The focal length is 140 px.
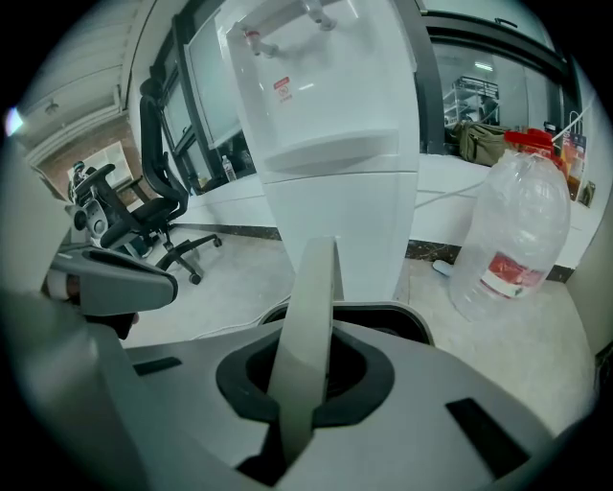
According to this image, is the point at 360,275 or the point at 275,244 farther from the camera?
the point at 275,244

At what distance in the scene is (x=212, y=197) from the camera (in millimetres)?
958

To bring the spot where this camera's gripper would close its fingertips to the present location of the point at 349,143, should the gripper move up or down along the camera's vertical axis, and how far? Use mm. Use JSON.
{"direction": "up", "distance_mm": 186}

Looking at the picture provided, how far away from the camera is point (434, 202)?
1.257 ft

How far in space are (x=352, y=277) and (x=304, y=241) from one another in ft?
0.485

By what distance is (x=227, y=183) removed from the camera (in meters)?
1.151

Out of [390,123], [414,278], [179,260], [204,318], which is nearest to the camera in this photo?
[390,123]

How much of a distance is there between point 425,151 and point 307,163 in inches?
26.10

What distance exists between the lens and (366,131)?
147 mm

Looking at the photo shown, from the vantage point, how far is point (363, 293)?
35.8cm

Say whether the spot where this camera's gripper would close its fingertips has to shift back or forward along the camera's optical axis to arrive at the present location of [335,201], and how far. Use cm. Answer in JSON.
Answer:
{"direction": "forward", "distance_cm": 13.7}

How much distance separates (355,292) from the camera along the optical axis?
368 millimetres

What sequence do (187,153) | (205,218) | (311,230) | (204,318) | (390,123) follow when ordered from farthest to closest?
(187,153), (205,218), (204,318), (311,230), (390,123)

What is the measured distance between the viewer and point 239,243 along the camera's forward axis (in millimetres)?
975

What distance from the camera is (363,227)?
248 millimetres

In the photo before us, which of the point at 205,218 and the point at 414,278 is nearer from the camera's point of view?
the point at 414,278

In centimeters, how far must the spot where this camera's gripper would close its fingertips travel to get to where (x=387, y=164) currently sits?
20.9

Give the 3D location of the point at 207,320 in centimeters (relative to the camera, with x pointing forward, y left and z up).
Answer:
(51.1, 44.7, -32.7)

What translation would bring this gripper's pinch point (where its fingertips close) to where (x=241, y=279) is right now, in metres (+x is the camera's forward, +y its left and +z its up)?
(0.572, 0.336, -0.117)

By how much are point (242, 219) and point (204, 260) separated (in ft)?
1.374

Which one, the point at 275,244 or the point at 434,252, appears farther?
the point at 275,244

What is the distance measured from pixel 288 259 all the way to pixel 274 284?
0.157 metres

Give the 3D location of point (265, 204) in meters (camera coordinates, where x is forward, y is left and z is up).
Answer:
(0.756, 0.241, 0.225)

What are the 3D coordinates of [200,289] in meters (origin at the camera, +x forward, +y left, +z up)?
(0.676, 0.610, -0.242)

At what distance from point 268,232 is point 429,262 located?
86.4 cm

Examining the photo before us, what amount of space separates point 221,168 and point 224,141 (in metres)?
0.252

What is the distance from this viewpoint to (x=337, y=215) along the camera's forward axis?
10.15 inches
